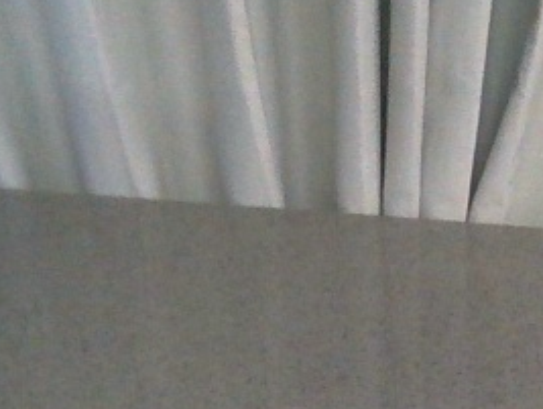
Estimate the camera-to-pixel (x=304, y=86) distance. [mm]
The depth of pixel (x=304, y=86) is 685 mm.
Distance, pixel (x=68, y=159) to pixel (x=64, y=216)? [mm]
Between pixel (x=68, y=159) and pixel (x=64, y=216), the distance is 72 mm.
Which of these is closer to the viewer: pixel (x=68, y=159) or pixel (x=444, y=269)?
Checking pixel (x=68, y=159) against pixel (x=444, y=269), the one with less depth is pixel (x=444, y=269).
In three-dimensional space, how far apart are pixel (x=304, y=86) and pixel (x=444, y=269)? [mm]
The distance of pixel (x=304, y=86) from pixel (x=444, y=269) is about 194 mm.
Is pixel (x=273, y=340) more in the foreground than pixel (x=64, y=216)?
yep
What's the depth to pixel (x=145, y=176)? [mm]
Pixel (x=145, y=176) sits 773 mm from the camera.
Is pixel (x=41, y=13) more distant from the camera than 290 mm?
yep
